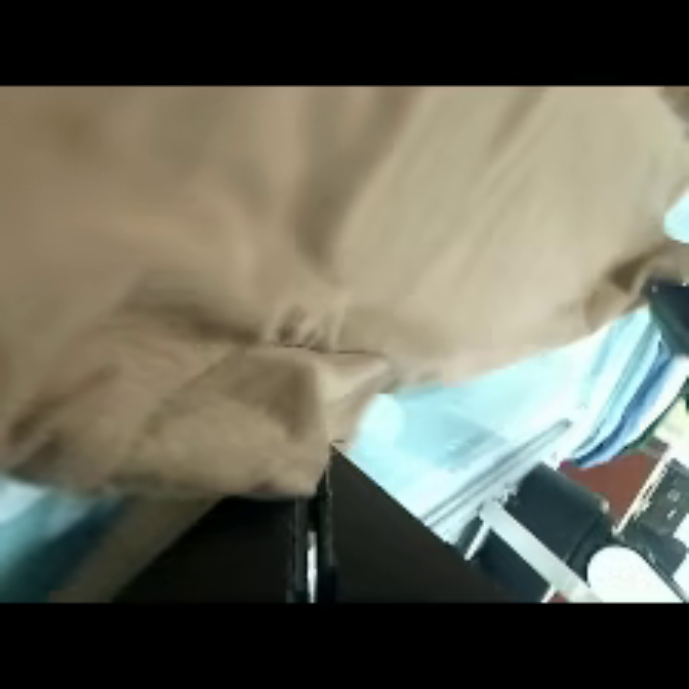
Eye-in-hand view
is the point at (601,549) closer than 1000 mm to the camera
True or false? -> True.
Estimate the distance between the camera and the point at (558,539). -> Roughly 649 mm.
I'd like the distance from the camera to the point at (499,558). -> Close to 685 mm.
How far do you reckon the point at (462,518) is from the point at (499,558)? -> My estimate is 108 mm.
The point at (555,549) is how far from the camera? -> Depth: 646 mm.
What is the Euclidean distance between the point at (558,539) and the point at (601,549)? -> Best guess: 37 mm.
